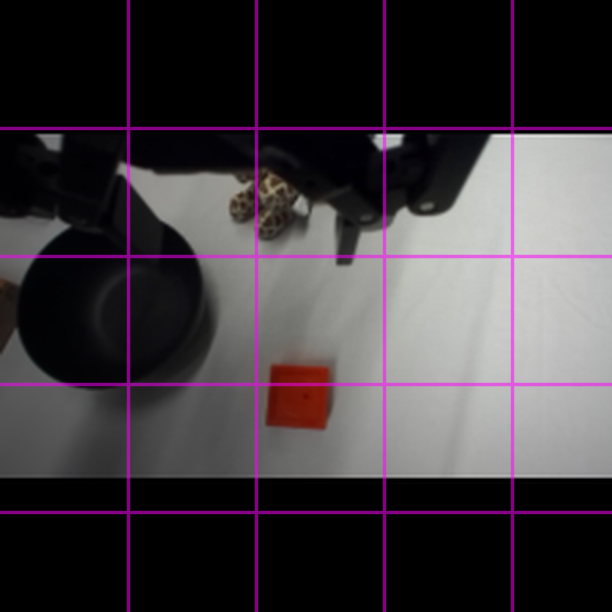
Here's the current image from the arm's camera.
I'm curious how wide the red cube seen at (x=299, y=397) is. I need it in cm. 5.6 centimeters
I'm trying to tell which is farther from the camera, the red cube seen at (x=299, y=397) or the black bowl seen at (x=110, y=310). the black bowl
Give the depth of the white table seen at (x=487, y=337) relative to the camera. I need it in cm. 36.7 centimeters
